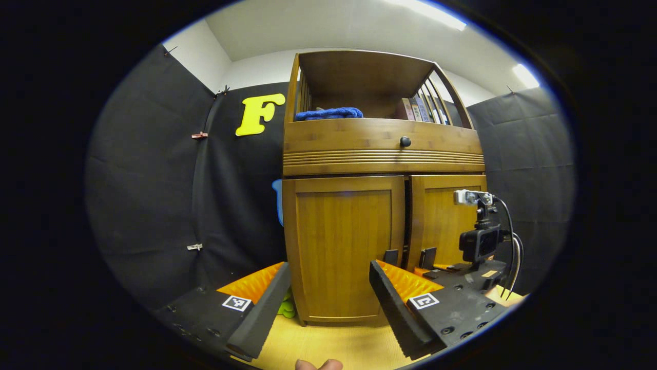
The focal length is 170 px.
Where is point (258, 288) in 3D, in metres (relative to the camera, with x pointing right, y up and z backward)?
(-0.050, -0.082, -0.089)

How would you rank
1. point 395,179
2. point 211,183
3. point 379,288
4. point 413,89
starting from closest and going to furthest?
point 379,288, point 395,179, point 413,89, point 211,183

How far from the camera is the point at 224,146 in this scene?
2.646 ft

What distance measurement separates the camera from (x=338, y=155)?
0.36 metres

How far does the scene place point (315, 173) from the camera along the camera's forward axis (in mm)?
362

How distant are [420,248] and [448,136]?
34.4 centimetres

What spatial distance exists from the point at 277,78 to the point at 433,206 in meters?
1.25

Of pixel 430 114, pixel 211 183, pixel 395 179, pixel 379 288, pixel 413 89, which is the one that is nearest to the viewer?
pixel 379 288

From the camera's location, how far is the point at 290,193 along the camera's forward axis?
362mm

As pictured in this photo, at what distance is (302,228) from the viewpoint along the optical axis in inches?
14.26

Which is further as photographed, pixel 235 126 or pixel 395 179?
pixel 235 126

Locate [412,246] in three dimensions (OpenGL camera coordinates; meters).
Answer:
(0.205, -0.163, -0.339)

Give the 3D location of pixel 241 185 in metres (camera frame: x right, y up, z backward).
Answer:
(-0.476, 0.011, -0.812)

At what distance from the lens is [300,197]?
0.36 m

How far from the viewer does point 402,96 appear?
738 mm

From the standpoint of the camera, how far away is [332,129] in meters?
0.37

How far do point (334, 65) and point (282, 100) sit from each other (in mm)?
459

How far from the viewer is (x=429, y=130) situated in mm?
346

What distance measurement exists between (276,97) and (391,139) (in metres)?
0.86

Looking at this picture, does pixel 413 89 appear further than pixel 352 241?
Yes

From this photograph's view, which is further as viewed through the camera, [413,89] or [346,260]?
[413,89]

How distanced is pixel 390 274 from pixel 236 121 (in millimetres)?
1087

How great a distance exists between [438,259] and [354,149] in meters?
0.40
